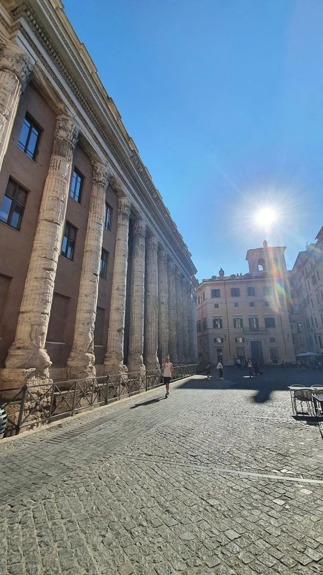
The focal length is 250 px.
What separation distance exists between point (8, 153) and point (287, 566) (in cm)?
1237

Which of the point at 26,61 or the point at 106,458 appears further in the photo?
the point at 26,61

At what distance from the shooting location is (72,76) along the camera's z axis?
12188mm

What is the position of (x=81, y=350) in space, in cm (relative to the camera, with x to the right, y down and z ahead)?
(-368, 289, 1150)

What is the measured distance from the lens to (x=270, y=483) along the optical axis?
3.41 meters

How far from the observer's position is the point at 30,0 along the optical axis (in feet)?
31.3

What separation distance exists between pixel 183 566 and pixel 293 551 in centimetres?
101

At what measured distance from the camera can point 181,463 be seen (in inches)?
159

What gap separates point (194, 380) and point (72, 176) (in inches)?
653

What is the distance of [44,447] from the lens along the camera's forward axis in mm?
4957

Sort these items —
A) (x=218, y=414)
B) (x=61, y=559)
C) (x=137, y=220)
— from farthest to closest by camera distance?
(x=137, y=220) > (x=218, y=414) > (x=61, y=559)

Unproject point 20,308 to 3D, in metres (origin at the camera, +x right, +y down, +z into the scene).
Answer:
(-5.16, 0.78, 9.16)

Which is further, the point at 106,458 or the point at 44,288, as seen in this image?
the point at 44,288

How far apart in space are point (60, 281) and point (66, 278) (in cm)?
47

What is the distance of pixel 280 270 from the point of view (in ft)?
144

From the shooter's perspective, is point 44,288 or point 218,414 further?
point 44,288

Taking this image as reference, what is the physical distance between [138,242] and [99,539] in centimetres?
1826

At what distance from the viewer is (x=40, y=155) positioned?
10867 millimetres

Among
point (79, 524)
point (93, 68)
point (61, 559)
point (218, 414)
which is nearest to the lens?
point (61, 559)

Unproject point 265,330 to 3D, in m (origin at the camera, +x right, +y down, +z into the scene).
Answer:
(16.85, 6.99, 40.31)

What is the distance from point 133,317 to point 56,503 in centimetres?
1486

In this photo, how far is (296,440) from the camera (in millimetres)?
5152

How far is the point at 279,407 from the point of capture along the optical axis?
28.8ft
